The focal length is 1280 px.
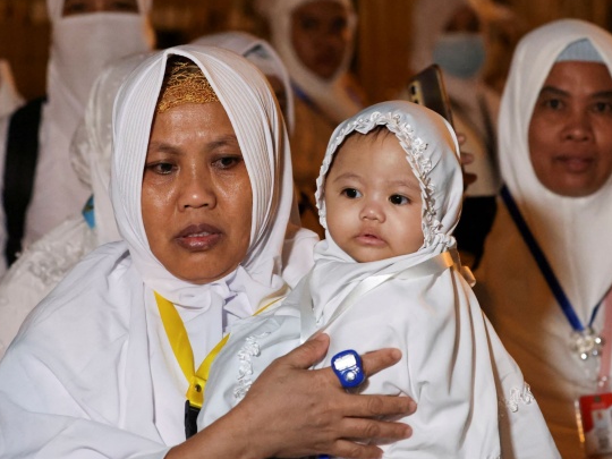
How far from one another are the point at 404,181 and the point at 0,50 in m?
7.94

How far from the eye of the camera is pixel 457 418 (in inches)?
97.7

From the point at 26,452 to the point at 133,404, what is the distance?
0.24 meters

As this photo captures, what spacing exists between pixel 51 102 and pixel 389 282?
9.16ft

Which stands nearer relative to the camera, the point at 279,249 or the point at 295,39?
the point at 279,249

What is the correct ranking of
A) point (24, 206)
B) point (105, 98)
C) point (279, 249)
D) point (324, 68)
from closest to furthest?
point (279, 249) → point (105, 98) → point (24, 206) → point (324, 68)

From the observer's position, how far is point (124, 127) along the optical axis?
9.38ft

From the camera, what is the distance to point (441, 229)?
2675 millimetres

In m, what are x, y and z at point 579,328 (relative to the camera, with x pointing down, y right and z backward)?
(0.31, 0.85, -3.98)

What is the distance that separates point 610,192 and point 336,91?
9.21ft

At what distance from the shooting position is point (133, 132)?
282 centimetres

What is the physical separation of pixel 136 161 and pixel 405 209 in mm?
603

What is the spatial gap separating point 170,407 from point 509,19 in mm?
6586

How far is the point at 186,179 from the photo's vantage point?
9.22 feet

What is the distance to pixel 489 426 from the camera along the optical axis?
8.20ft

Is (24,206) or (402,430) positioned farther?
(24,206)

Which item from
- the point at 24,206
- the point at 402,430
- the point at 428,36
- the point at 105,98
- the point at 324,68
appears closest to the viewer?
the point at 402,430

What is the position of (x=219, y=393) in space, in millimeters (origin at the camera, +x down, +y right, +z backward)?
(341, -180, -2677)

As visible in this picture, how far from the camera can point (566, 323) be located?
399 cm

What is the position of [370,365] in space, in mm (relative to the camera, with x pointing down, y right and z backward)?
(265, 125, -2502)

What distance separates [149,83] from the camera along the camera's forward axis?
283 centimetres

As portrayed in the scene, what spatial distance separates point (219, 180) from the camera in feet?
9.29

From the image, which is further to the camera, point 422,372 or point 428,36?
point 428,36
